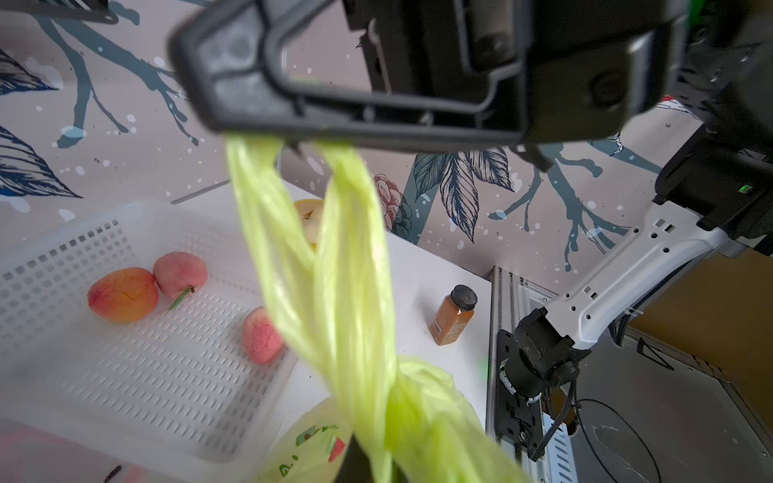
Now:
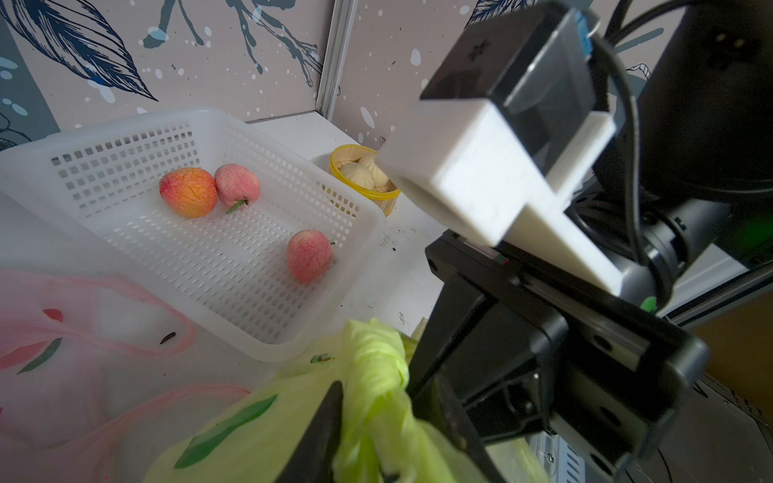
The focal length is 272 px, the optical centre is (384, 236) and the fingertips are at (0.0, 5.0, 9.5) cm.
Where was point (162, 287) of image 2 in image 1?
[90, 423]
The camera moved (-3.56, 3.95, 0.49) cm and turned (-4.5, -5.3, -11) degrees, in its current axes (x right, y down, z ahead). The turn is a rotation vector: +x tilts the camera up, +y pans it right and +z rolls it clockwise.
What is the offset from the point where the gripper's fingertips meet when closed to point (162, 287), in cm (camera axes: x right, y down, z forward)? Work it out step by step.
In image 1: (90, 423)
Lens distortion: small, but non-square pixels can throw off triangulation
Depth by eye ≈ 23.5 cm
Right of the camera ≈ -19.2 cm
Down from the camera ≈ 4.2 cm
From the fingertips = (right, down, depth) - fingertips = (-19.2, 4.2, 23.5) - (0.0, 5.0, 9.5) = (-19.2, -0.8, 14.0) cm
Is that point where the fingertips would close? no
